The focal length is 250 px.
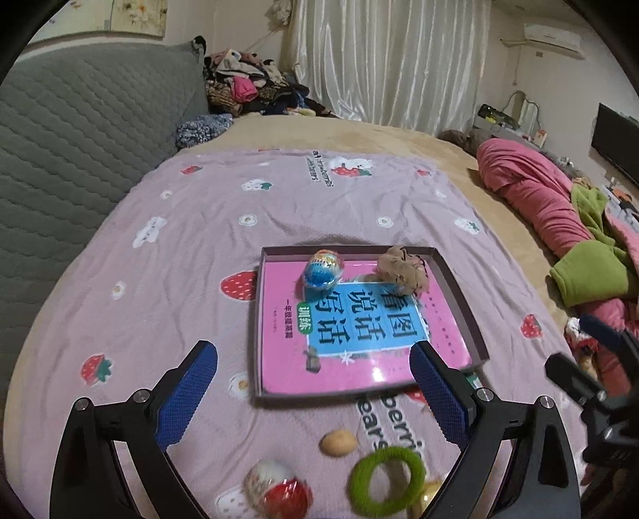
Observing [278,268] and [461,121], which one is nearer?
[278,268]

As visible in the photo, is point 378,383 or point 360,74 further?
point 360,74

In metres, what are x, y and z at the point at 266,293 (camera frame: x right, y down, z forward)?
(-0.070, 0.029, 0.350)

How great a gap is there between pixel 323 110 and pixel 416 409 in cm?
213.0

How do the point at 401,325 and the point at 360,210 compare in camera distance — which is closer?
the point at 401,325

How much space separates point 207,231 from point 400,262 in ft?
1.118

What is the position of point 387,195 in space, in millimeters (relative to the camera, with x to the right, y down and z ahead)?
(176, -193, 567)

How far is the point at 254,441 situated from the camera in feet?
0.693

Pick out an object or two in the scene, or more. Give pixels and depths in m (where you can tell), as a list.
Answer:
- red-and-white foil egg (277, 489)
- tray (455, 289): 0.356 m

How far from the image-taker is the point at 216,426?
215 mm

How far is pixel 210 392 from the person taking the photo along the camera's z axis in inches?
9.55

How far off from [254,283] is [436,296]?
0.954 ft

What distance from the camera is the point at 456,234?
490mm

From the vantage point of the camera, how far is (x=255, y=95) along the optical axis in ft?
4.020

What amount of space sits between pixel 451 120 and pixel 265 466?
327.4cm

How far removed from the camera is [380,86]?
1.863m

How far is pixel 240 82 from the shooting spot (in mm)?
1193

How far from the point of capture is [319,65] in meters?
1.663
